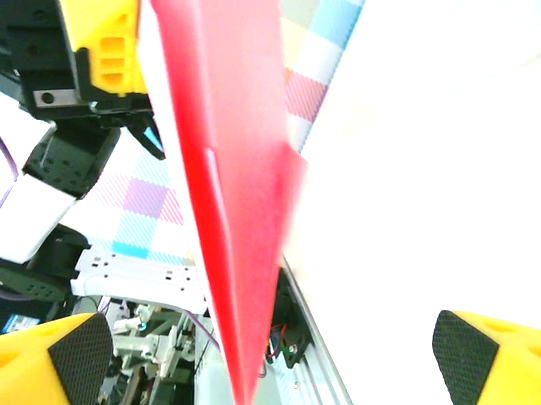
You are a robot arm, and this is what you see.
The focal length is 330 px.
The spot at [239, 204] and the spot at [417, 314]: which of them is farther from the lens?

The spot at [417, 314] is more distant.

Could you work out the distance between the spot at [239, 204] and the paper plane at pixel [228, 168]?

Roughly 1.2 centimetres.

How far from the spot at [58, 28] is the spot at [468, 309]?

My estimate is 34.6 centimetres.

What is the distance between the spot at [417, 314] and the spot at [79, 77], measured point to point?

It's about 33.2 centimetres.

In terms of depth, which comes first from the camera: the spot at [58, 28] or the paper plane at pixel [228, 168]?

the paper plane at pixel [228, 168]

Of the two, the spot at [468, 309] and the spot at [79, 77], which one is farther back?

The spot at [468, 309] lies farther out.

